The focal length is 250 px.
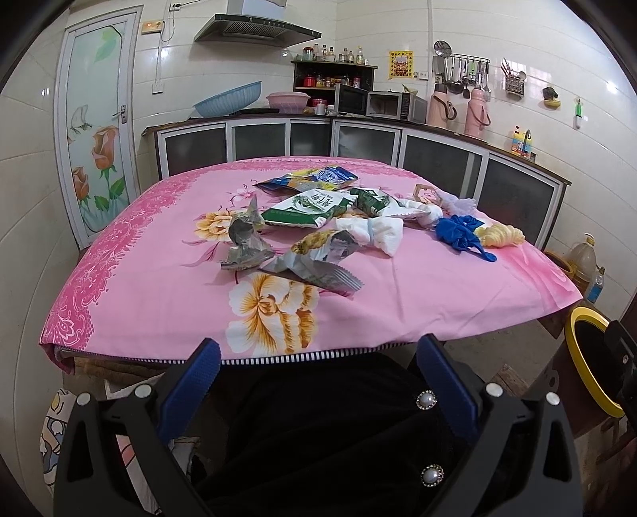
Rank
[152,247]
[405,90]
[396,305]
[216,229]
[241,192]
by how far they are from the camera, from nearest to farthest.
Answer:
[396,305] → [152,247] → [216,229] → [241,192] → [405,90]

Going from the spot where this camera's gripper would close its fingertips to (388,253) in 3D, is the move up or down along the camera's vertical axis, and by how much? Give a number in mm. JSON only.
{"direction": "up", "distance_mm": 55}

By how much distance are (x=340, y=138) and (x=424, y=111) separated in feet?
2.477

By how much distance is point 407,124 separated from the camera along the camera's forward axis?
1350 mm

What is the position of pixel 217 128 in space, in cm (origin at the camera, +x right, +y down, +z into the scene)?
(-62.7, -88.7, 124.4)

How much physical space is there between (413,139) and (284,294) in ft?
5.248

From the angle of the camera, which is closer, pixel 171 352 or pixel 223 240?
pixel 171 352

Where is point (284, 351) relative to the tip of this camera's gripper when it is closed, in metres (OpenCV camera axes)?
(-0.027, 0.030, 0.059)

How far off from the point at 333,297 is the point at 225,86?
2.215m

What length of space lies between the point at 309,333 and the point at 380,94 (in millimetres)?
2152

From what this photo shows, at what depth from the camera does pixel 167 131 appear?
103.6 cm

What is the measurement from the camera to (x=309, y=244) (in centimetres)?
19.3

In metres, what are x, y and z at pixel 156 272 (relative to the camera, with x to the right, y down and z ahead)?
(-0.175, 0.001, 0.224)

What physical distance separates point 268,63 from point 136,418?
256.6 centimetres

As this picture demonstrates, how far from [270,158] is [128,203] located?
61.38 inches

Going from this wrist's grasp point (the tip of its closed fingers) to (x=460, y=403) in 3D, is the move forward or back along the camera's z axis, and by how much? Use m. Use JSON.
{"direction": "back", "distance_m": 0.066}

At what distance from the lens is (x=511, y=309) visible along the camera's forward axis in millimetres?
226

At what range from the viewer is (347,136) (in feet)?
5.775

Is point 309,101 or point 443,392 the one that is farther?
point 309,101

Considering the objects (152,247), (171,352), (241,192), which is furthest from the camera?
(241,192)

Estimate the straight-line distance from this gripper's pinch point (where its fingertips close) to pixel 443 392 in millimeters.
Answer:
73

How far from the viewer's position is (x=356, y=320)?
0.193 metres

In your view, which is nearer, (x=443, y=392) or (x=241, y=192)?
(x=443, y=392)

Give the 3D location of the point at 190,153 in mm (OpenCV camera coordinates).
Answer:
(-784, -725, 1232)

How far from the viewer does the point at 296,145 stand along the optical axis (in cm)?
173.7

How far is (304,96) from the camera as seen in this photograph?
5.292 feet

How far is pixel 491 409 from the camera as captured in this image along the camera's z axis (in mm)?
53
